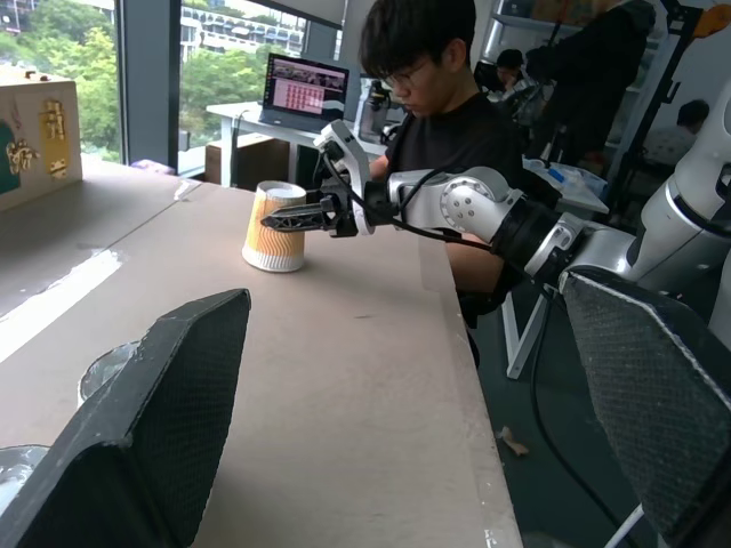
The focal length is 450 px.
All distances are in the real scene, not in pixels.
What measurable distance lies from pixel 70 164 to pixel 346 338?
17.88 inches

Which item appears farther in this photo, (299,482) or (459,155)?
(459,155)

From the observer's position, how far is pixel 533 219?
0.40 meters

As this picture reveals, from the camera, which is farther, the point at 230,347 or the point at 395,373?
the point at 395,373

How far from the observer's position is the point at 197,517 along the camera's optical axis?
0.232 feet

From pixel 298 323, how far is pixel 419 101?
60.5 cm

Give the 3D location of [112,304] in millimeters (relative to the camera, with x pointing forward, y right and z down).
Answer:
(393, -221, 26)

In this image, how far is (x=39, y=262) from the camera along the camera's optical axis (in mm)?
427

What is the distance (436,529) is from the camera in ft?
0.86

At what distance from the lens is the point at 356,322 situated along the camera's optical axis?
1.451ft

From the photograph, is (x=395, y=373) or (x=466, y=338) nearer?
(x=395, y=373)

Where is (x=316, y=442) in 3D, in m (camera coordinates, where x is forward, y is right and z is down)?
(0.304, -0.033, 0.113)

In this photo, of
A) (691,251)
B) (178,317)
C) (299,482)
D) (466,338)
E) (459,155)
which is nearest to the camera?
(178,317)

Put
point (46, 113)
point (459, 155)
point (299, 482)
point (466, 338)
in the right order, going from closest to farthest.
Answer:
point (299, 482)
point (466, 338)
point (46, 113)
point (459, 155)

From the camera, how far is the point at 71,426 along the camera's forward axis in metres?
0.06

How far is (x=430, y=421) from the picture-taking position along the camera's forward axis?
341mm

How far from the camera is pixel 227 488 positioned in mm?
261

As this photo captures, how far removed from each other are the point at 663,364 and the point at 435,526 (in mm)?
239

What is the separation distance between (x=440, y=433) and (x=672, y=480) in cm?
28.1

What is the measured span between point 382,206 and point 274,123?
1112mm

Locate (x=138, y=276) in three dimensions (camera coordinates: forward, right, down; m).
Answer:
(0.440, -0.221, 0.002)

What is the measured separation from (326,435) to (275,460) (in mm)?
40

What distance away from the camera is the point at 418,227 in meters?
0.46
